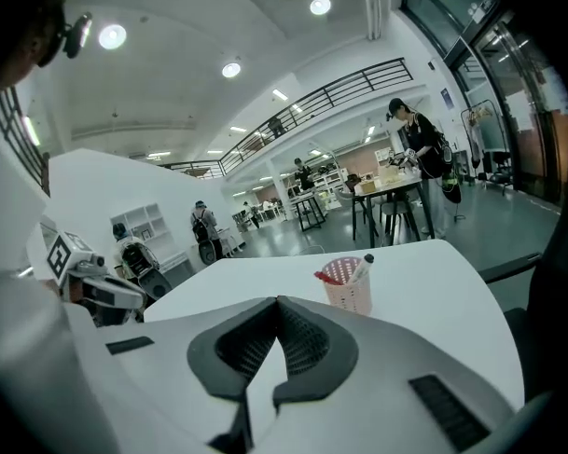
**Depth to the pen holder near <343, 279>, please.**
26 centimetres

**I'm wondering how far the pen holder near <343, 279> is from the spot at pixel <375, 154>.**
631 centimetres

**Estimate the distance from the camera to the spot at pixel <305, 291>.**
36 centimetres

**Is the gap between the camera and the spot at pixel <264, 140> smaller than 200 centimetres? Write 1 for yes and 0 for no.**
0

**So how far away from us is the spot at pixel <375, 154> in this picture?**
464 centimetres

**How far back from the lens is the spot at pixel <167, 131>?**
451 centimetres

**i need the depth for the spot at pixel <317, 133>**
384 centimetres

